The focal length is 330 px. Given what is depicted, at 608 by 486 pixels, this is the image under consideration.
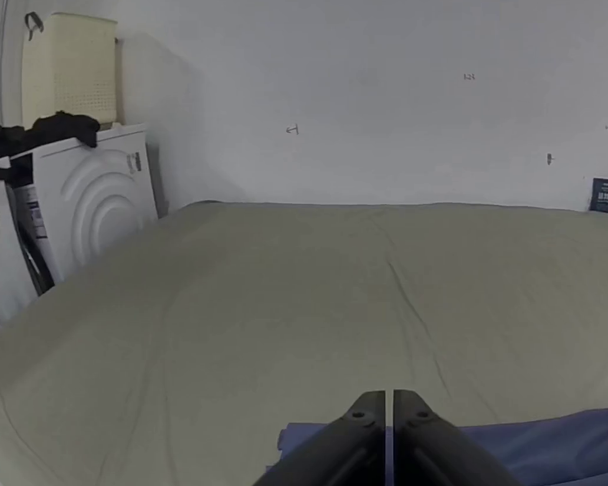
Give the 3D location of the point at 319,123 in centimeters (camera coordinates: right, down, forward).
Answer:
(4.4, -43.9, 118.9)

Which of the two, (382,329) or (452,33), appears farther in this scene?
(452,33)

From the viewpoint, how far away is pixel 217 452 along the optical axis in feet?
1.045

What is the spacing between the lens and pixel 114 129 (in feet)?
3.505

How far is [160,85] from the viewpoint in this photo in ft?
4.242

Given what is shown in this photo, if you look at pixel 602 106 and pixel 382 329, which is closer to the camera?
pixel 382 329

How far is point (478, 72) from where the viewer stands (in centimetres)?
96.8

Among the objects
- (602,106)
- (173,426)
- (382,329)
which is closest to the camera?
(173,426)

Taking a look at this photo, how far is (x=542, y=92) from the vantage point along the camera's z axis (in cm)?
91.9

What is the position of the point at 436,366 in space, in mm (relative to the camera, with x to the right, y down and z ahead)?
(167, 163, 392)

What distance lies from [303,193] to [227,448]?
1066 mm

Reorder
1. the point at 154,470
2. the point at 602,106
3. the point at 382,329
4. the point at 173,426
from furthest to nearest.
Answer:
the point at 602,106
the point at 382,329
the point at 173,426
the point at 154,470

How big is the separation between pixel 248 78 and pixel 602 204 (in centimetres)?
152.2

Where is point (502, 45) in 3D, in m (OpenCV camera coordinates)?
(0.661, -0.722, 0.906)

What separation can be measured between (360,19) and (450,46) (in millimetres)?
335

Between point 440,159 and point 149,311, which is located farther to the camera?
point 440,159

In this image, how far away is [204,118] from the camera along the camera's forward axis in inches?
51.11

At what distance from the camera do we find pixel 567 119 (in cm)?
92.1

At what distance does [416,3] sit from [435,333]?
1113 millimetres

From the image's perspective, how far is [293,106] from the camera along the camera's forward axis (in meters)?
1.192

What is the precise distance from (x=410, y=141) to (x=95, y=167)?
1102 millimetres

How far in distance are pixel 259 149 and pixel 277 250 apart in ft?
2.054

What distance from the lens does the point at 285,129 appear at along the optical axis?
1231 millimetres
